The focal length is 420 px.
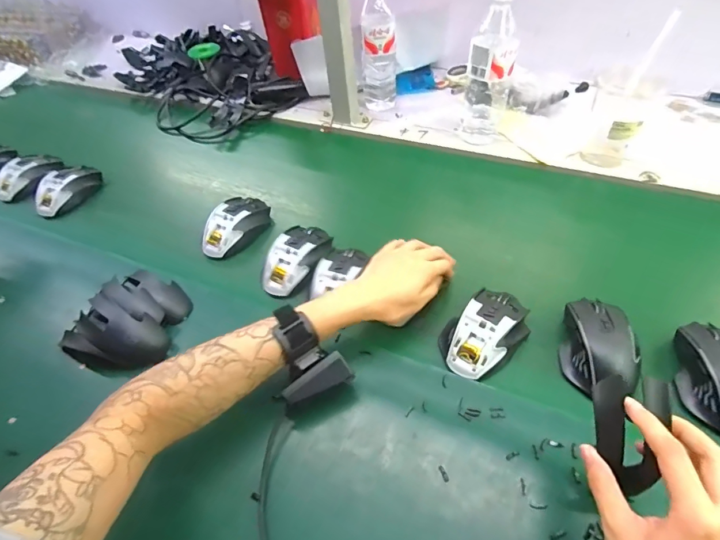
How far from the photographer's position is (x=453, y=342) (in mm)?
453

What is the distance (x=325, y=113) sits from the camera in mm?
798

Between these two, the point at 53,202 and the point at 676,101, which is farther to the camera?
the point at 676,101

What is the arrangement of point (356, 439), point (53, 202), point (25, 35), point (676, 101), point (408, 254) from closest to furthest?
point (356, 439) → point (408, 254) → point (53, 202) → point (676, 101) → point (25, 35)

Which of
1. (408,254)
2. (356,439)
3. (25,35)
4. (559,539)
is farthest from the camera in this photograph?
(25,35)

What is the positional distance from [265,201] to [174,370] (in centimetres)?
35.3

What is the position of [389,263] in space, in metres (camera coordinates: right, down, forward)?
(0.032, -0.007, 0.462)

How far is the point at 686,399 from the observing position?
420 mm

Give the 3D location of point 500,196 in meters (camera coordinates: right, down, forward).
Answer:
(0.296, -0.156, 0.885)

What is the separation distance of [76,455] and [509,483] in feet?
1.113

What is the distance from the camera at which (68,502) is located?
0.249 metres

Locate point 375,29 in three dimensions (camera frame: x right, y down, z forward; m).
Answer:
(0.025, -0.400, 0.697)

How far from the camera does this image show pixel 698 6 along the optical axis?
693mm

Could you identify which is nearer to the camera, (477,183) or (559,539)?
(559,539)

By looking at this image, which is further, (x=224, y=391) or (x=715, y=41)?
(x=715, y=41)

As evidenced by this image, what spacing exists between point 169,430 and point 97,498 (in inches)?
3.61

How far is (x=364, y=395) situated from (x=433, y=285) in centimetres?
14.2

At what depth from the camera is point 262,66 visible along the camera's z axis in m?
0.938

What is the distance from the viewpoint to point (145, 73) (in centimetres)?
97.5

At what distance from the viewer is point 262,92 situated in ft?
2.650

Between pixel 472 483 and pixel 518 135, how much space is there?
56.3 cm

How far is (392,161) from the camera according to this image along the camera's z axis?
87.3cm

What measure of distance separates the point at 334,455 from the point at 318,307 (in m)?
0.141
